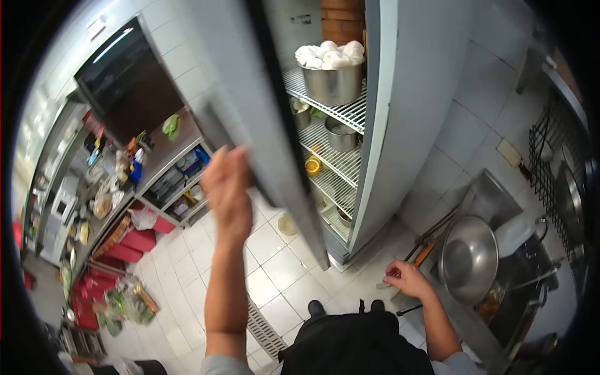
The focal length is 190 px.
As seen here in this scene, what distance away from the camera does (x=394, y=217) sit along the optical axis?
133.4 centimetres

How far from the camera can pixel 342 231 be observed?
106.6 centimetres

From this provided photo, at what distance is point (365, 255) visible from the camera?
1.367 m

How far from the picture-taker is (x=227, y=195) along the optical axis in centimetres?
19.1

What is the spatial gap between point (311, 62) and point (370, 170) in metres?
0.260

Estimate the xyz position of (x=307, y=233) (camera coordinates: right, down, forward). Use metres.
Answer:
(0.008, 0.078, 0.417)

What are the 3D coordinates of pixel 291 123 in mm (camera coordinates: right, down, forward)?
(-11, -69, 169)

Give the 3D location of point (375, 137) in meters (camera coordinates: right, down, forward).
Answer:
(0.120, -0.101, 0.294)

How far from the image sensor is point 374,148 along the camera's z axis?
1.037 feet

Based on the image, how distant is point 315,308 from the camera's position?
1.257 metres

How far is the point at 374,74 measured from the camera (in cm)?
20.2

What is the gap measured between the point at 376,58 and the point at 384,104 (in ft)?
0.227

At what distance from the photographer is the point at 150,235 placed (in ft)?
5.346

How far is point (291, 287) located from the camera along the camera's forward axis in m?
1.400

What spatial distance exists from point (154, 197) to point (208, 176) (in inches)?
64.87

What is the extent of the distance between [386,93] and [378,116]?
0.047 m
